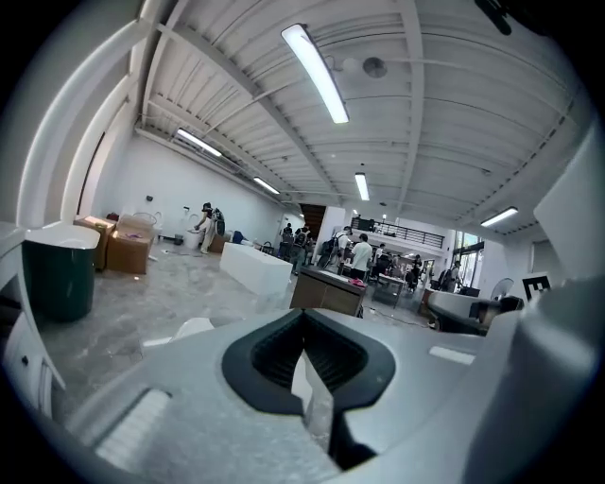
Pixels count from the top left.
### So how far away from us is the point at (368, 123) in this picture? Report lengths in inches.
60.1 inches

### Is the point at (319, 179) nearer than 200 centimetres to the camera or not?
No

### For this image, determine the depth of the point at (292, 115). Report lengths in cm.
177.3 centimetres

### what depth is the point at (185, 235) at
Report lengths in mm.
3345 millimetres

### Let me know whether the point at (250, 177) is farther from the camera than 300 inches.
No

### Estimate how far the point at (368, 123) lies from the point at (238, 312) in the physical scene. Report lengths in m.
2.973 metres

